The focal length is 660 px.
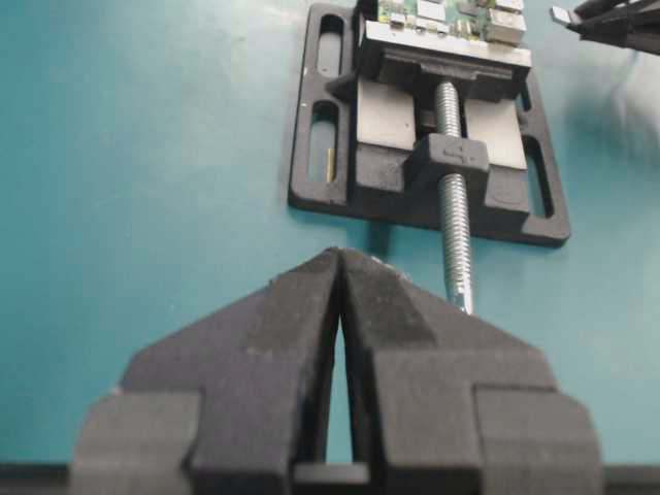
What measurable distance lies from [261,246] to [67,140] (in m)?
0.127

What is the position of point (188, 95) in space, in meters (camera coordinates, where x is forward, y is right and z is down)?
(0.408, -0.081, -0.092)

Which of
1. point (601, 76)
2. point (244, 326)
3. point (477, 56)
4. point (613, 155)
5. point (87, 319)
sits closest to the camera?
point (244, 326)

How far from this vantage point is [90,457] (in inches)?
2.74

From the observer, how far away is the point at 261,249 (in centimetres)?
34.6

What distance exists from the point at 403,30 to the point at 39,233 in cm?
23.8

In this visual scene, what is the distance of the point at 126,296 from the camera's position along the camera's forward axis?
314mm

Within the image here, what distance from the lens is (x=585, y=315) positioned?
14.18 inches

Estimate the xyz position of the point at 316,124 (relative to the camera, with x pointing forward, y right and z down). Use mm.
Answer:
(414, -1, -75)

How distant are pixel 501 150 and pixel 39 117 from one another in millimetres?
268

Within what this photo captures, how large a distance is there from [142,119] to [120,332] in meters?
0.144

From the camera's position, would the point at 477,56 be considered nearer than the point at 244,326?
No

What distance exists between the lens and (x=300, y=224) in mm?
362

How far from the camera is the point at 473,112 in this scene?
1.319 ft

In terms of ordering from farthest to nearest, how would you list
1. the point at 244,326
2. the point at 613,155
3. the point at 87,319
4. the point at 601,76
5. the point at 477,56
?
1. the point at 601,76
2. the point at 613,155
3. the point at 477,56
4. the point at 87,319
5. the point at 244,326

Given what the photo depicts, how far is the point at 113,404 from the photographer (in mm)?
75

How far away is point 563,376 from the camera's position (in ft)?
1.090

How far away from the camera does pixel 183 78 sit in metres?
0.417

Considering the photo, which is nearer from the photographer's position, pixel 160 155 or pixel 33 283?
pixel 33 283

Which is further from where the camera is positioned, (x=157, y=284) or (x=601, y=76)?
(x=601, y=76)

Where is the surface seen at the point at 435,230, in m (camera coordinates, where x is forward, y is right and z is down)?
(0.378, 0.068, -0.007)

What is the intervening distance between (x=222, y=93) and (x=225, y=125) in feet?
0.096

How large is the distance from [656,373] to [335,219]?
0.622 feet
